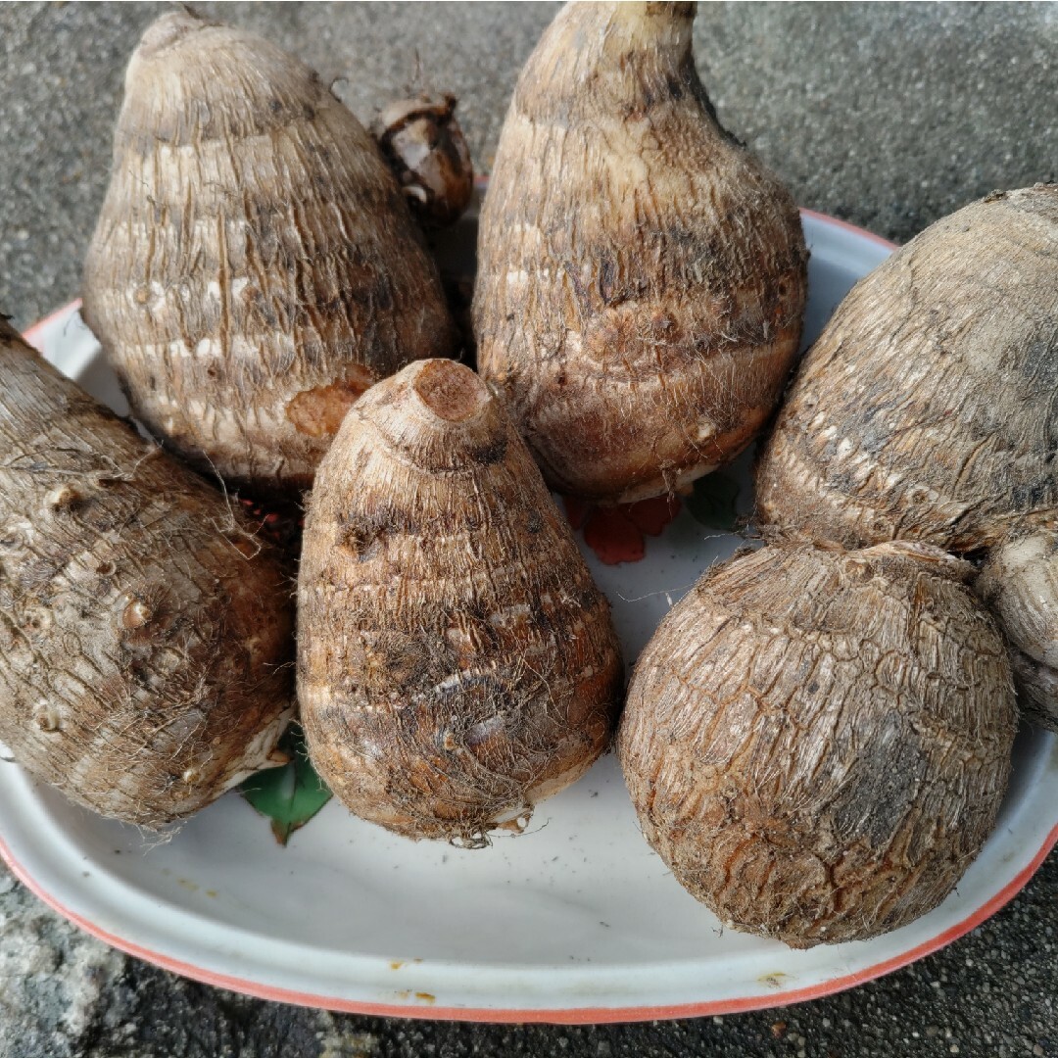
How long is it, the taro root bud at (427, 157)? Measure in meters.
0.038 m
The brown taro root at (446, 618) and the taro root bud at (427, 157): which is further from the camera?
the taro root bud
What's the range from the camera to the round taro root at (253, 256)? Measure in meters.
0.346 m
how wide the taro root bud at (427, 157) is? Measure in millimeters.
23 mm
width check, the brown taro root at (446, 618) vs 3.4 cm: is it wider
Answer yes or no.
yes
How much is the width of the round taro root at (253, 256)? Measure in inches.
3.4 in
